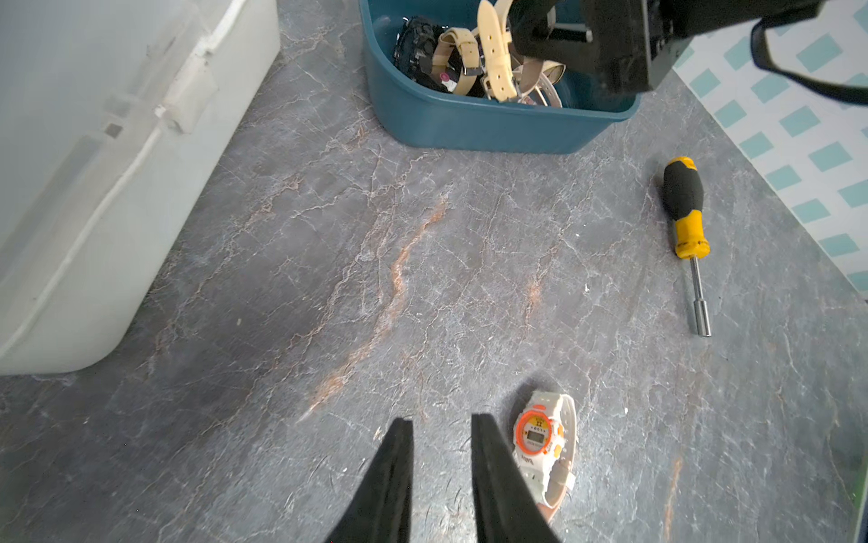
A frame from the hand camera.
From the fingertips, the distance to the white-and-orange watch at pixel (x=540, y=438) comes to 126 millimeters.
